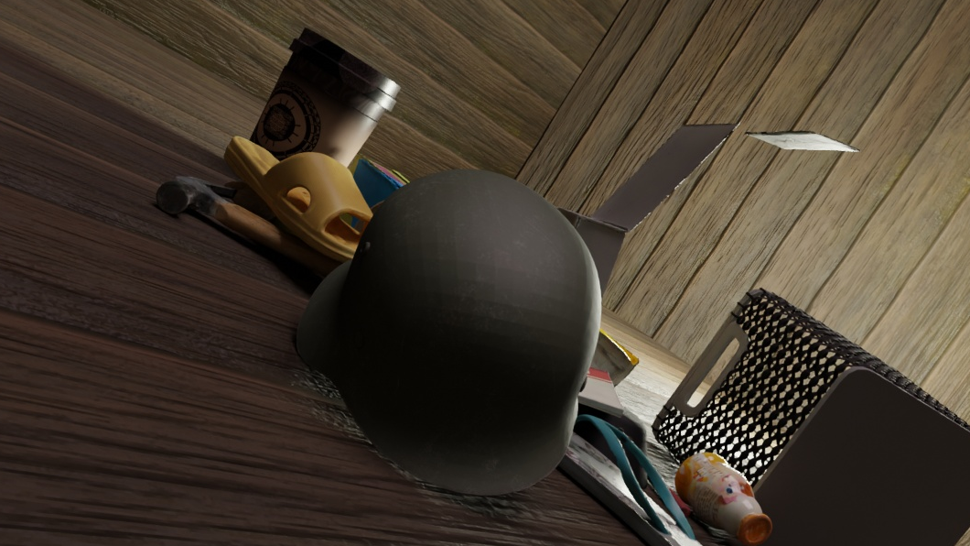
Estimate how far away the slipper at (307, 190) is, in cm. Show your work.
Opposite edges: (230, 140), (362, 228)
Physical span parallel to the image plane ≈ 16.7 cm
Span in the image = √((362 − 230)² + (228 − 140)²) = 159 px
Focal length ≈ 840 px
Depth = focal length × physical span ÷ span in the image = 840 × 16.7 ÷ 159 = 88.2 cm
